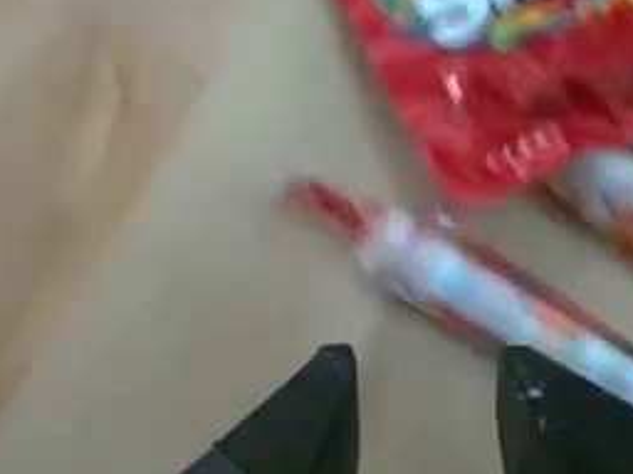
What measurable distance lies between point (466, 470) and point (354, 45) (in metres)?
0.07

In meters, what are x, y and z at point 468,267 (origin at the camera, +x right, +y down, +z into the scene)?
(0.024, 0.005, 0.126)

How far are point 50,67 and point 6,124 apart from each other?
0.45 inches

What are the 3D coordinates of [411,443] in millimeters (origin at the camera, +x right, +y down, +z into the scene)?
(16, 34, 130)

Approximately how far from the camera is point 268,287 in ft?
0.43

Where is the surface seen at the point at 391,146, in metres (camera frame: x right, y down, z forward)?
(0.013, -0.015, 0.136)

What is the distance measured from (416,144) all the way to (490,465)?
5.4 cm

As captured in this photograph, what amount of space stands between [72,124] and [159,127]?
0.045 ft

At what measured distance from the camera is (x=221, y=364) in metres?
0.13

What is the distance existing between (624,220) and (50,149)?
0.09 meters

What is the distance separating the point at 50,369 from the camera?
125 millimetres

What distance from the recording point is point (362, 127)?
0.445ft

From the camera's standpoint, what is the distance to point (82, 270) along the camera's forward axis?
0.13 m

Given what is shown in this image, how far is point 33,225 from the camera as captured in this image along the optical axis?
128 mm

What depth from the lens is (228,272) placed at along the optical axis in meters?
0.13

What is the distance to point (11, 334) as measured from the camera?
0.12m

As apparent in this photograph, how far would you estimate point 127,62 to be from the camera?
13.3 cm

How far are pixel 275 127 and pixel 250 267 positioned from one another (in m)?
0.02
